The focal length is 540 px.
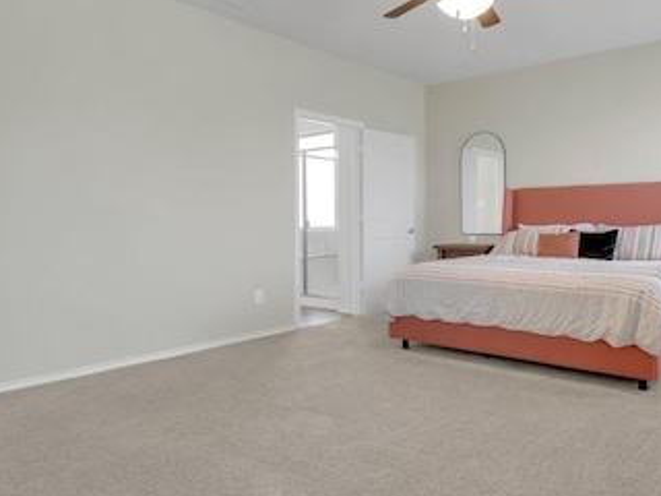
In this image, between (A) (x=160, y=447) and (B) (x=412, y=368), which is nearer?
(A) (x=160, y=447)

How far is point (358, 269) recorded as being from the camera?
19.7 ft

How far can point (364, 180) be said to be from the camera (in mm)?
5954

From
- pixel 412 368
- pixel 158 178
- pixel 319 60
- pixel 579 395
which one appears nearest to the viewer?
pixel 579 395

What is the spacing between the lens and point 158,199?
14.6 feet

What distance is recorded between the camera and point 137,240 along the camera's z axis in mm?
4357

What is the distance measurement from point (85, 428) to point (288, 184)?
2.78m

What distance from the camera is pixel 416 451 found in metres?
2.39

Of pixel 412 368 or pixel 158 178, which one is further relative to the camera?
pixel 158 178

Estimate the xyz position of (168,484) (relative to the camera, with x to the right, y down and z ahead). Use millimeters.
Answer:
(-585, 901, 2294)

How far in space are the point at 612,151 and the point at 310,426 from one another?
4.02m

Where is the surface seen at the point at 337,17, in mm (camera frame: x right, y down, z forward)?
(92, -1903, 4486)

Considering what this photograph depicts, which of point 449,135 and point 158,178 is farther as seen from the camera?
point 449,135

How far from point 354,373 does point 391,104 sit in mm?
3602

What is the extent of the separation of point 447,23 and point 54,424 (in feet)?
12.8

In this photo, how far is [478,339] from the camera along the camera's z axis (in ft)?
12.2

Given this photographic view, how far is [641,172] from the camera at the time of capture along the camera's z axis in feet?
15.5

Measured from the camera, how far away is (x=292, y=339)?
4.88 meters

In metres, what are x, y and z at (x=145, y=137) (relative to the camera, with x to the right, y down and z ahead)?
(-1.30, -0.83, 4.35)

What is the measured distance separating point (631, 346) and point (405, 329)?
1.74 m

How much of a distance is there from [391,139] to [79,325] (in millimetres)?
3616

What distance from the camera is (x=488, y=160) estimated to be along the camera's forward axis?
6.03m

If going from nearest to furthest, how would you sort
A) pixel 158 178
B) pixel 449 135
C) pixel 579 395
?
pixel 579 395 → pixel 158 178 → pixel 449 135
